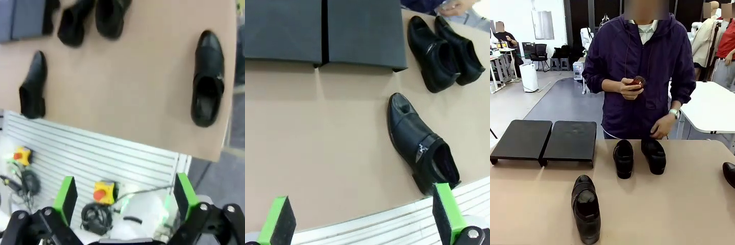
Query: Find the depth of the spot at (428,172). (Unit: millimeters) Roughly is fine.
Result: It's 564 mm away.
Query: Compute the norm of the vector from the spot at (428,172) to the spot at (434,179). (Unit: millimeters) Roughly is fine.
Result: Approximately 22 mm.
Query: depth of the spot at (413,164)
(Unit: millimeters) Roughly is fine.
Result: The camera is 595 mm from the spot at (413,164).
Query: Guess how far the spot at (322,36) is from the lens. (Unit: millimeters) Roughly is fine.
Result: I'd estimate 558 mm.
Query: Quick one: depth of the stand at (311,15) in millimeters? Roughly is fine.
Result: The depth is 523 mm.
